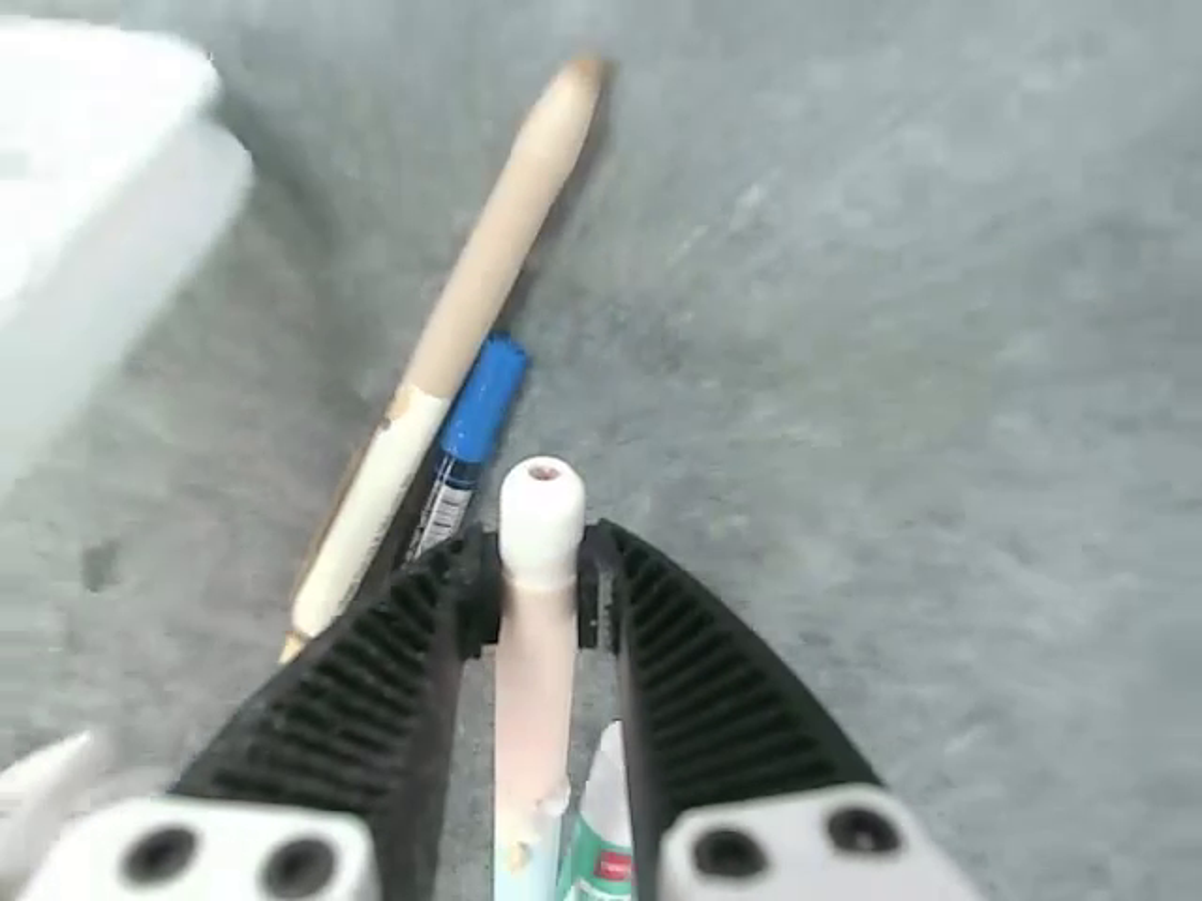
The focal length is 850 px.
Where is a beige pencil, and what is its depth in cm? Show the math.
Location: (545, 154)
Endpoints: (415, 348), (464, 372)
Size in the image = sqrt((464 - 415)^2 + (372 - 348)^2) = 55 px
Physical size ≈ 1.1 cm
Depth = focal length * physical size / size in the image = 850 * 1.1 / 55 = 17.0 cm
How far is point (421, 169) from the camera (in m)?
0.16
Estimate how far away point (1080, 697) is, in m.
0.20
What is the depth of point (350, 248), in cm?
16.7
